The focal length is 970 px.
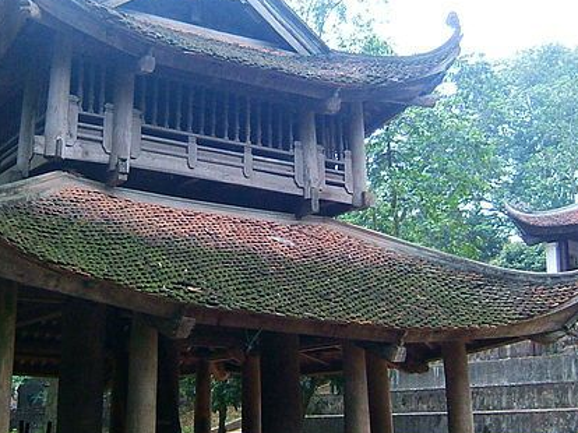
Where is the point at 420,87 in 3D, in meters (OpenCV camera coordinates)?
(1.94, -1.90, 14.31)

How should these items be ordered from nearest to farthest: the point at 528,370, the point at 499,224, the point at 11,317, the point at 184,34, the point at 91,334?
the point at 11,317, the point at 91,334, the point at 184,34, the point at 528,370, the point at 499,224

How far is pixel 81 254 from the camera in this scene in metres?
9.46

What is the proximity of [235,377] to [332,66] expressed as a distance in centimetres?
1252

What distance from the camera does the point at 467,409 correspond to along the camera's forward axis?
12.4 meters

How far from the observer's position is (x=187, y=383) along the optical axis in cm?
3041

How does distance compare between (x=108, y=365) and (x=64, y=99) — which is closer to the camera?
(x=64, y=99)

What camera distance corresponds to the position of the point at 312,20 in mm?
34399

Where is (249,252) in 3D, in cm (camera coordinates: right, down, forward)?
(-48, 43, 1172)

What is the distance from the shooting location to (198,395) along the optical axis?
16.8m

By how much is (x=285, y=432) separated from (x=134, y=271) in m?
3.81

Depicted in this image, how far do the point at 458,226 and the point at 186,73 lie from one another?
17.5 metres

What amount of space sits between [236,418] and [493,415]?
12409 mm

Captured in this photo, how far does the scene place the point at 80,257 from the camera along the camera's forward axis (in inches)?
369

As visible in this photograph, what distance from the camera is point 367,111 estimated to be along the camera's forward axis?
14856mm

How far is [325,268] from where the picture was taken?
1209 centimetres

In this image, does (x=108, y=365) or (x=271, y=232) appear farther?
(x=108, y=365)

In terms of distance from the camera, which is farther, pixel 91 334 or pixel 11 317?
pixel 91 334

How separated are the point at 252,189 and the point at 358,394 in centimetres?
332

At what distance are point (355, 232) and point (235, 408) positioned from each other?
18.4 meters

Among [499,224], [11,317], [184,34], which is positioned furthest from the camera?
[499,224]

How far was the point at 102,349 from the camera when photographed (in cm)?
1145

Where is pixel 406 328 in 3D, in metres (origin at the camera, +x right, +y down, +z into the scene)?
(1.36, 1.29, 11.17)
